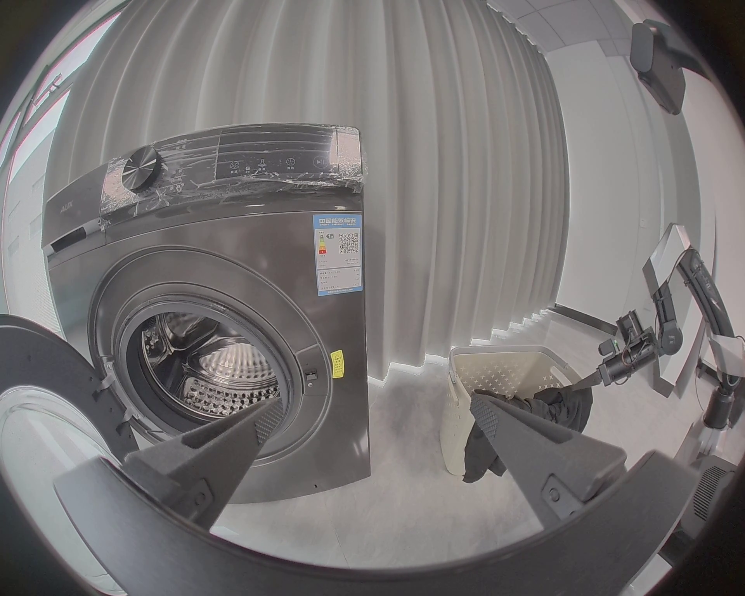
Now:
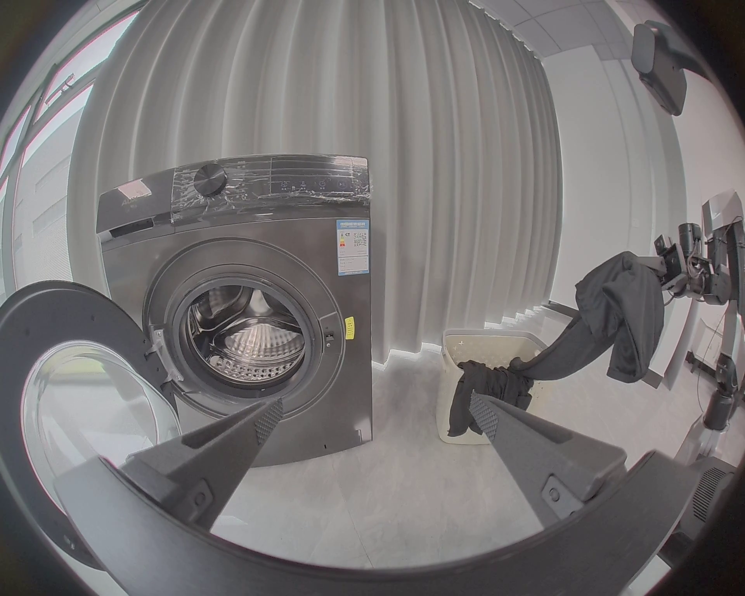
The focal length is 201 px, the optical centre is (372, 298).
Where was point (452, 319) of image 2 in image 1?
[457, 328]
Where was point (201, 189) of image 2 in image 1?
[128, 183]
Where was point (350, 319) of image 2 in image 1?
[338, 353]
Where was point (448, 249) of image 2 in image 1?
[455, 251]
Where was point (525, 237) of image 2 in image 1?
[534, 238]
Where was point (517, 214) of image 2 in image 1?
[526, 212]
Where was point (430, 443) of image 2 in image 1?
[436, 476]
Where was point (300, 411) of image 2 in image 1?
[282, 455]
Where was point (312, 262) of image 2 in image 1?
[279, 277]
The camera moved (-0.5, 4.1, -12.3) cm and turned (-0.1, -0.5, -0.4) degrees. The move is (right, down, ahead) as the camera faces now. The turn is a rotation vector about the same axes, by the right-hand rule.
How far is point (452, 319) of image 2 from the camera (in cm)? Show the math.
In image 1: (457, 328)
Lens distortion: small
Without the rotation = (457, 328) rotated by (0.1, 0.5, 0.4) degrees = (459, 328)
Parallax in y = 328 - 319 = 9 px, too small to triangulate
Depth ≈ 122.5 cm
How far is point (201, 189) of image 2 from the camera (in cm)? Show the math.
In image 1: (128, 183)
Lens distortion: too large to triangulate
Depth ≈ 24.6 cm
